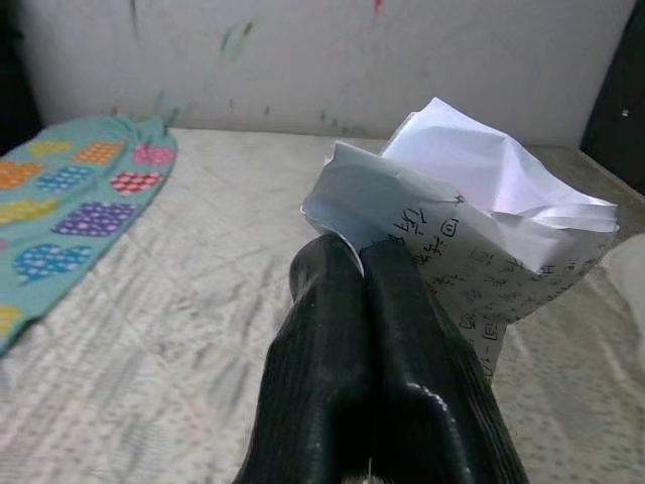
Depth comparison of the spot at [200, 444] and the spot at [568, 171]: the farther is the spot at [568, 171].
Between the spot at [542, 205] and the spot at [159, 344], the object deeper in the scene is the spot at [159, 344].
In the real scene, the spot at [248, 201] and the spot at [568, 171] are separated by 87.1 centimeters, point to point.
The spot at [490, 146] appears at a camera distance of 10.8 centimeters.
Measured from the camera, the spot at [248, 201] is 91.5 centimeters away.
